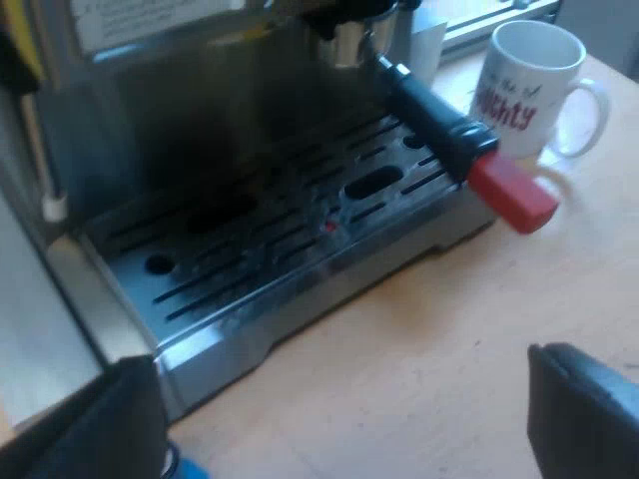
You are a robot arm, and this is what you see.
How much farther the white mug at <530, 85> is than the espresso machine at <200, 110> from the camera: 11 centimeters.
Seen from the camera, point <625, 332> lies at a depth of 45 centimeters.
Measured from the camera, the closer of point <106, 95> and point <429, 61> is point <106, 95>.
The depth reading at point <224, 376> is 37 centimeters.
